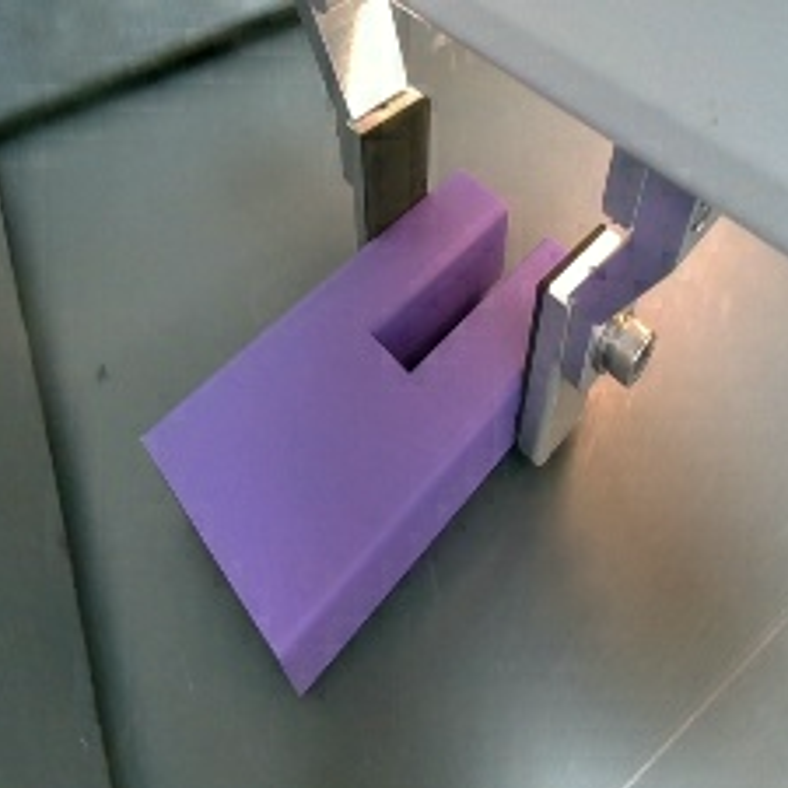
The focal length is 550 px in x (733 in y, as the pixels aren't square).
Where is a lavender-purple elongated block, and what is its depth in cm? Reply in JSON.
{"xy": [327, 457], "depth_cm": 11.8}
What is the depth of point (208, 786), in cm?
10.9
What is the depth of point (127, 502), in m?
0.138
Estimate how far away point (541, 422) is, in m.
0.129
